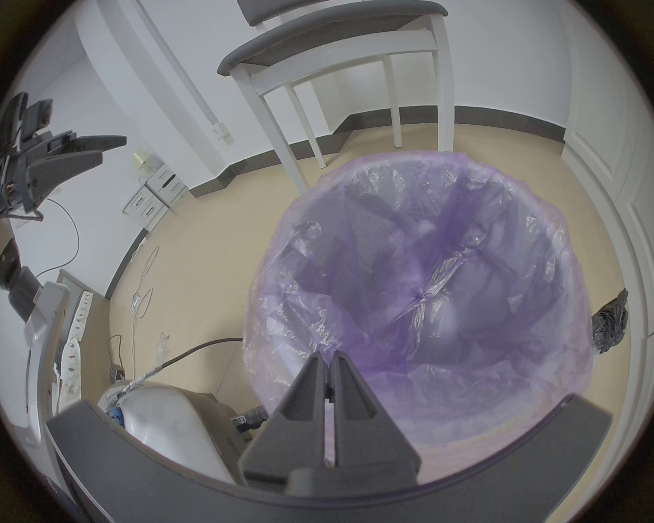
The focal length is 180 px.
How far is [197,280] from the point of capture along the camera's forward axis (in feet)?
1.968

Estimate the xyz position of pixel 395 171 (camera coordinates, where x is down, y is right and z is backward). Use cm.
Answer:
(-8.6, 6.5, -15.0)

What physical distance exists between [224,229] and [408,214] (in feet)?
2.571

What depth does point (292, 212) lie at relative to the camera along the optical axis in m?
0.153

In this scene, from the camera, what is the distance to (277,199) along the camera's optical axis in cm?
67.9

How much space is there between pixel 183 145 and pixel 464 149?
1.490 m

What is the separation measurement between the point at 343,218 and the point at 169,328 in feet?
2.547

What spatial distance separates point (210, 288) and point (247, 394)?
1.246 ft

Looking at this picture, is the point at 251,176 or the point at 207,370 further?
the point at 251,176

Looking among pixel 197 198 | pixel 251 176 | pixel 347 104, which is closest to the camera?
pixel 347 104

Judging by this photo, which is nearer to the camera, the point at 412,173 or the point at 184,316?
the point at 412,173

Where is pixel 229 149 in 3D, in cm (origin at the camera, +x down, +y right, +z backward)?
(-70.5, -61.1, -90.7)

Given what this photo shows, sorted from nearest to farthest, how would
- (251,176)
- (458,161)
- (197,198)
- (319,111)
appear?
(458,161) < (319,111) < (251,176) < (197,198)

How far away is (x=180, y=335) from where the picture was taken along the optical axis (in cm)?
47.7

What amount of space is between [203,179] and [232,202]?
19.96 inches

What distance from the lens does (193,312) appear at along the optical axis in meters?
0.509

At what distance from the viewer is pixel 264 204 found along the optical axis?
2.298ft

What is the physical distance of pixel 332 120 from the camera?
0.662m

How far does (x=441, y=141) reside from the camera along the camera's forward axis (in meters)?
0.283

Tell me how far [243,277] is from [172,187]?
2.189m

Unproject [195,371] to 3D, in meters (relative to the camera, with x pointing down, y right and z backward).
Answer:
(0.313, -0.376, -0.381)

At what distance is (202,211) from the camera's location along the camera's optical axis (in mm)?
994
